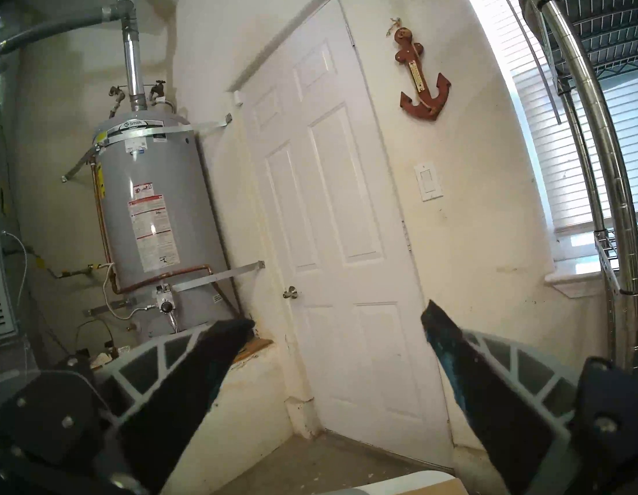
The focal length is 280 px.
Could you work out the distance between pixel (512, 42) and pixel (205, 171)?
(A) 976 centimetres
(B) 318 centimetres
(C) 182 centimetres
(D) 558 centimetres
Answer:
(C)
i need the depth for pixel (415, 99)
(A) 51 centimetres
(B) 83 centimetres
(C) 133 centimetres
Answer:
(B)
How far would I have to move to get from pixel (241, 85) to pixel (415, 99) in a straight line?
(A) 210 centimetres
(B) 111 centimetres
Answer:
(B)
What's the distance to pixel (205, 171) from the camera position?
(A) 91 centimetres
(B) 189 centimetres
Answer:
(B)
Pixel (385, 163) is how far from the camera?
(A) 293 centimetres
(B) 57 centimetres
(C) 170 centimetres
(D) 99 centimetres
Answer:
(D)
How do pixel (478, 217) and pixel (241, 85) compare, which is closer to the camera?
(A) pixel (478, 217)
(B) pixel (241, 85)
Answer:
(A)
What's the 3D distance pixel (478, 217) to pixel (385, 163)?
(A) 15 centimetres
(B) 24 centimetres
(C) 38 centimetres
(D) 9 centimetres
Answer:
(C)
